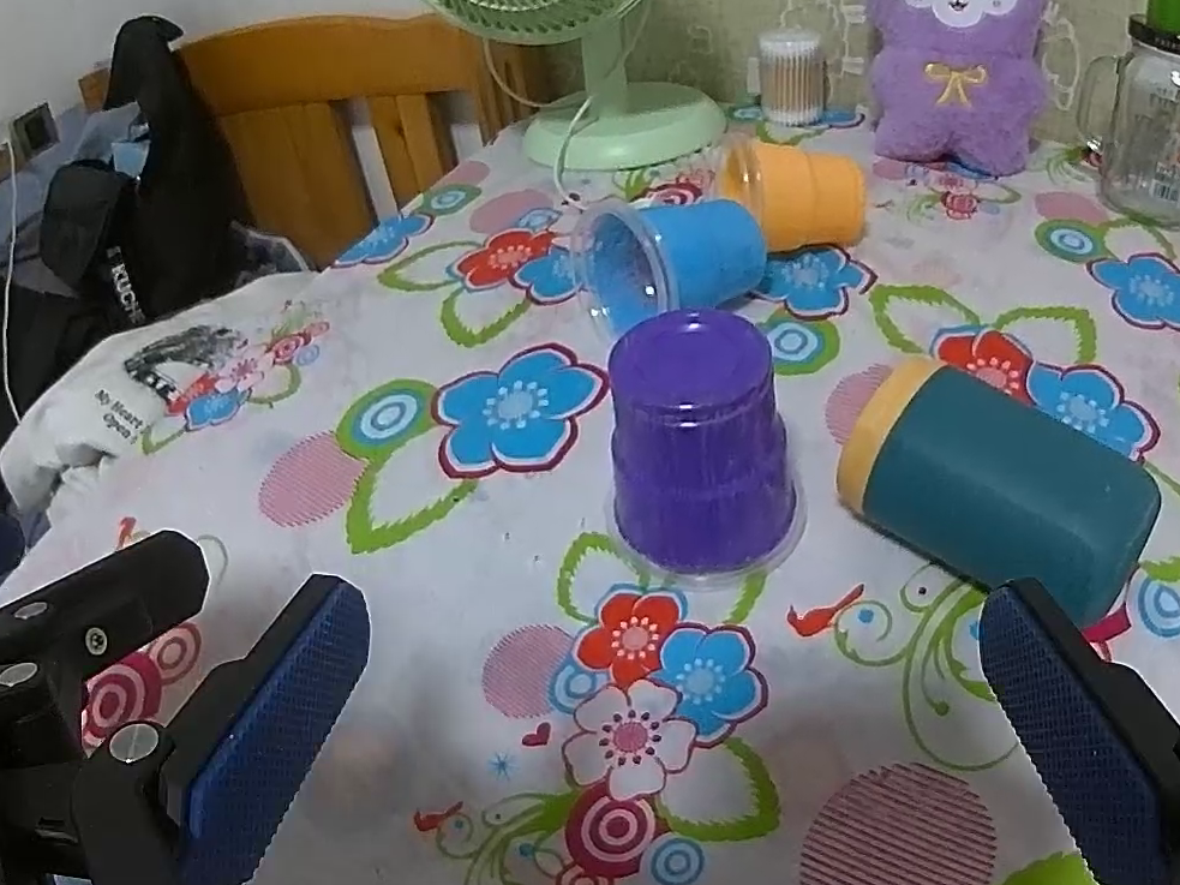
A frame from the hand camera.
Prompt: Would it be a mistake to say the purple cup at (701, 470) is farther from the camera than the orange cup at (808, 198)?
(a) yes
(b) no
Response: a

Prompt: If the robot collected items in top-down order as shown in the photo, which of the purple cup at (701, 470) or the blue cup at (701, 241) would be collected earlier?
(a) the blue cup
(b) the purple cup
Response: a

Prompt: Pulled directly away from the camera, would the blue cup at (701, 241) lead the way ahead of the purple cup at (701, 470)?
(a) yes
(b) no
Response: a

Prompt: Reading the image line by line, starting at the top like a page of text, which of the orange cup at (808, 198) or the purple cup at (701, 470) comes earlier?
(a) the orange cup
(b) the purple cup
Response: a

